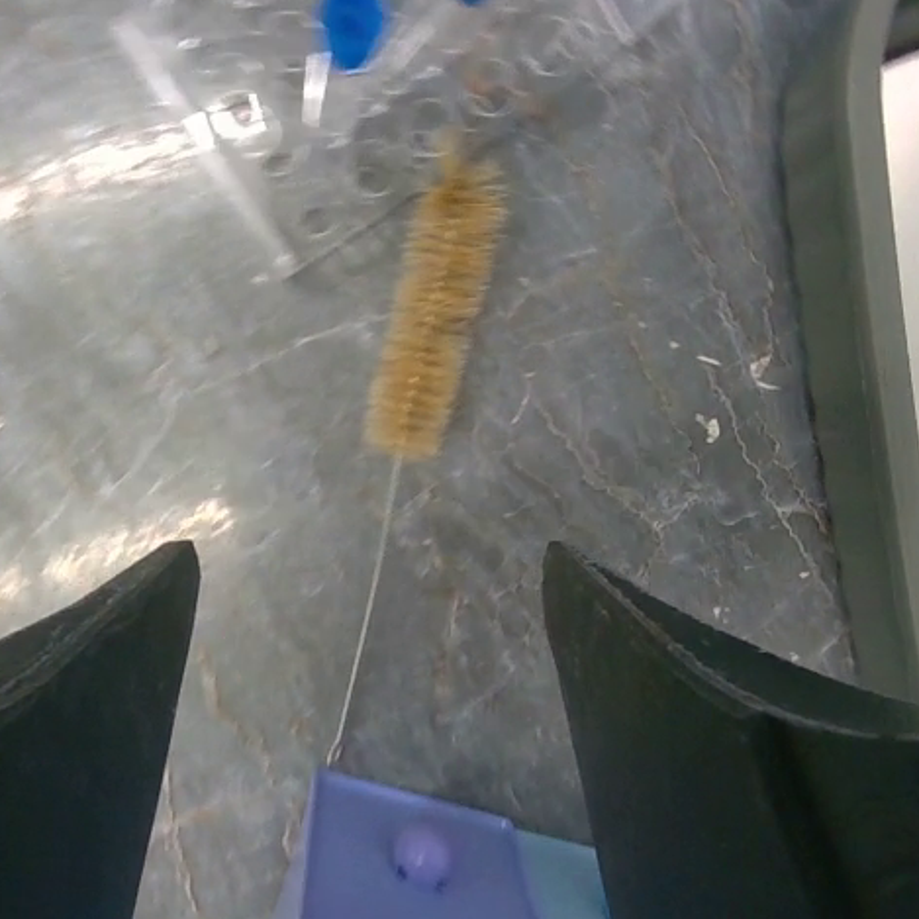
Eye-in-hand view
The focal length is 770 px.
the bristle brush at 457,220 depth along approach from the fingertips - 11.0 cm
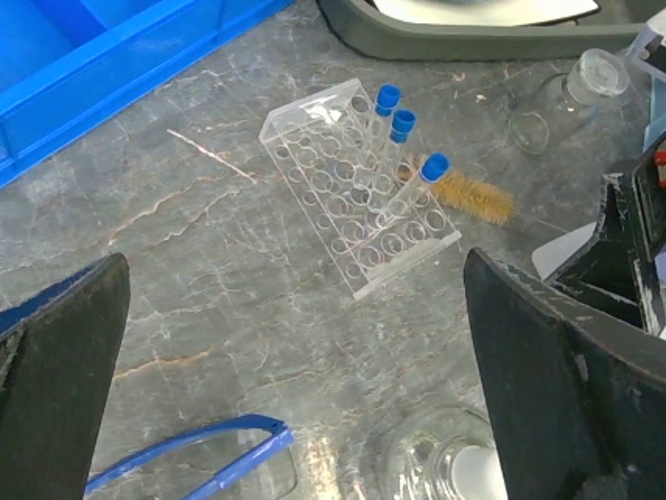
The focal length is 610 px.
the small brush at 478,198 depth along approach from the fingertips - 19.5 cm
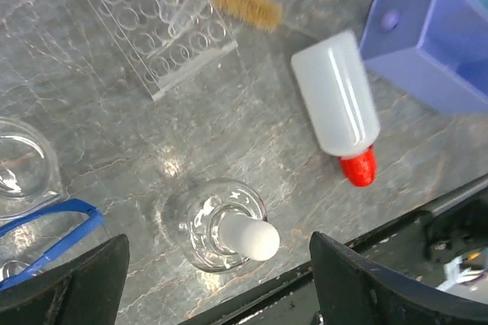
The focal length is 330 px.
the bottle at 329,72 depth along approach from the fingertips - 19.1 cm
